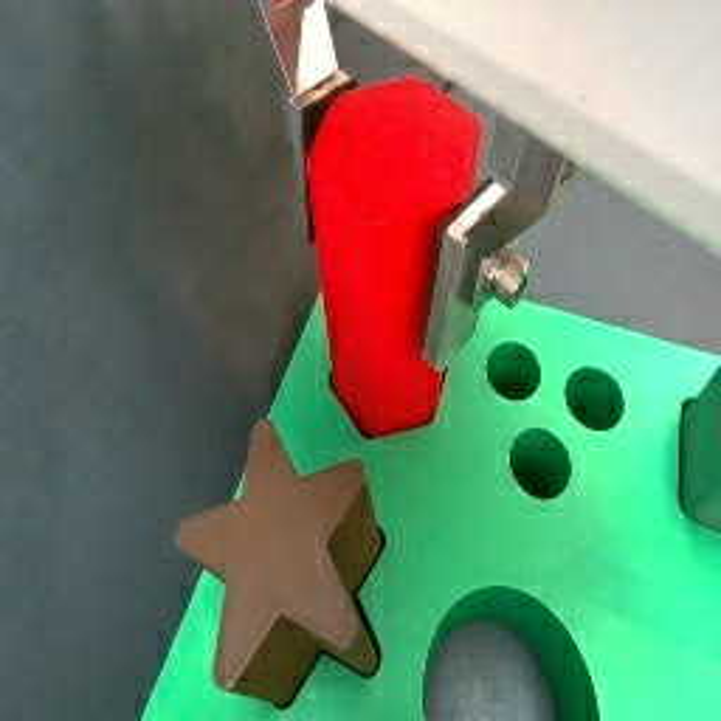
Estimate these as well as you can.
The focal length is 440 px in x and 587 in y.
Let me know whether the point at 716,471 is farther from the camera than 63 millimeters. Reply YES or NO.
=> YES
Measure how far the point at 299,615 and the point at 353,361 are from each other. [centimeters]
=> It comes to 7.0 centimeters.
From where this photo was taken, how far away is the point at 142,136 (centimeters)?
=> It's 20.2 centimeters away.
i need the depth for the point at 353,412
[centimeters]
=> The camera is 17.9 centimeters from the point at 353,412.
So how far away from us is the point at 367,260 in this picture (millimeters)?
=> Around 122 millimeters.
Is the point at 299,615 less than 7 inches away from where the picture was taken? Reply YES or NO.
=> YES
